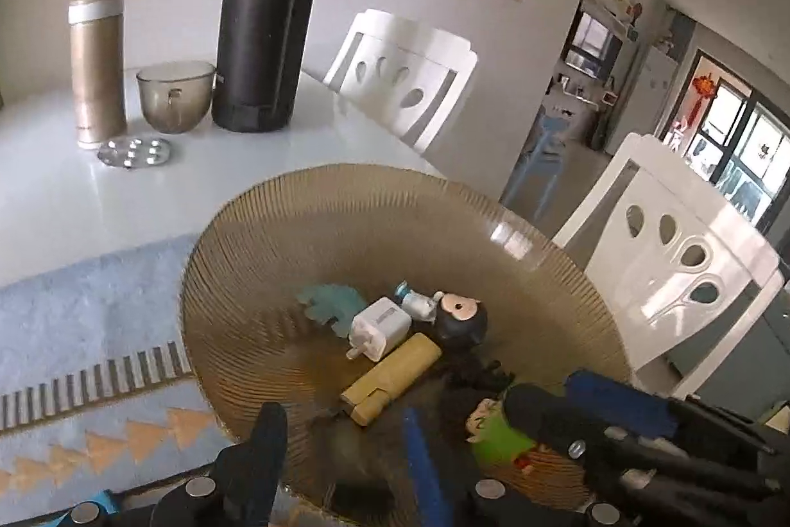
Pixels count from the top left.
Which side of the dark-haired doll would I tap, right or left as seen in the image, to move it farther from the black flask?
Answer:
Left
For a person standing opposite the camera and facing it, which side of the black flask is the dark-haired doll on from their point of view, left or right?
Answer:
Left
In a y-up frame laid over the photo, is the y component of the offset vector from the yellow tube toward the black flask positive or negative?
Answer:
Positive
